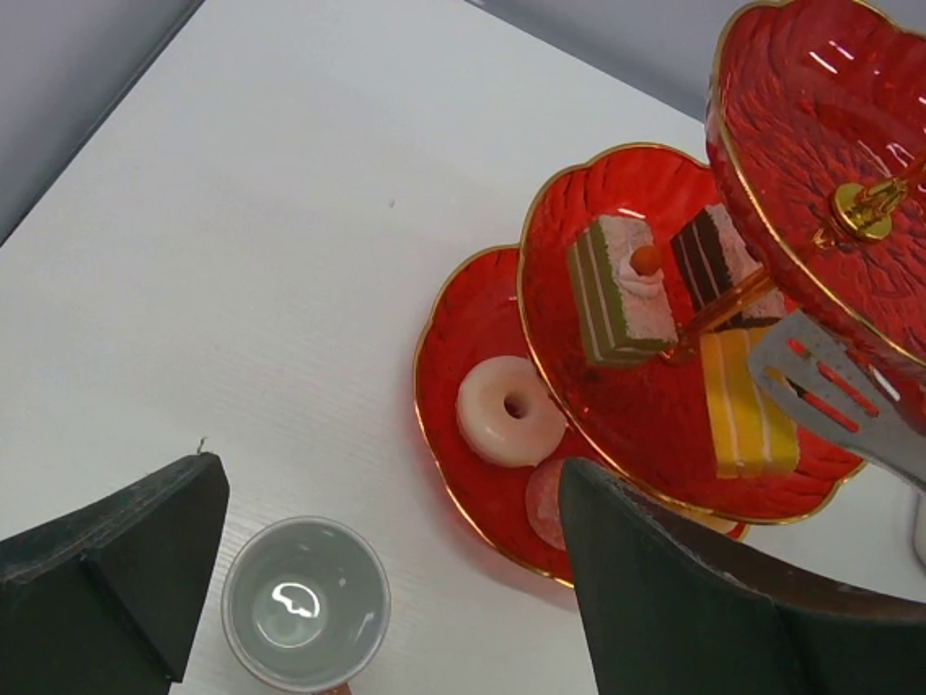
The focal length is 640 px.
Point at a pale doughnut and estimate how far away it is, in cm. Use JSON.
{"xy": [519, 439], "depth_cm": 38.0}
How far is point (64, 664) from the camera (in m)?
0.081
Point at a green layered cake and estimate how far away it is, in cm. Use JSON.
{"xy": [623, 302], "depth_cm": 28.4}
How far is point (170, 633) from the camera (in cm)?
11.5
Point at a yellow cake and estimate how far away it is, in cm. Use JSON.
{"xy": [754, 436], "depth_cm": 28.1}
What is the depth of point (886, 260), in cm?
21.8
